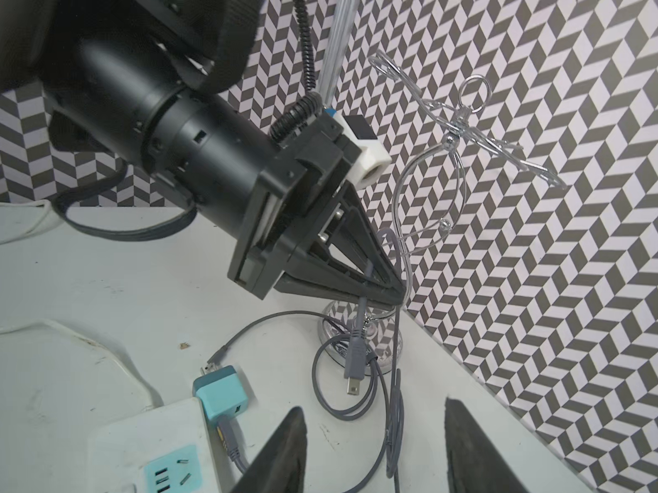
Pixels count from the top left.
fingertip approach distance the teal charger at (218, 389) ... 5.6 inches.
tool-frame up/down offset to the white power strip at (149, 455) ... Down by 6.1 inches.
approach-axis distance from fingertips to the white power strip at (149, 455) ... 3.0 inches.
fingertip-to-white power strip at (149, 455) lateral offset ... Left by 6.9 inches.
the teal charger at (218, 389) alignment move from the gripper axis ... Left by 5.7 inches, down by 6.3 inches.
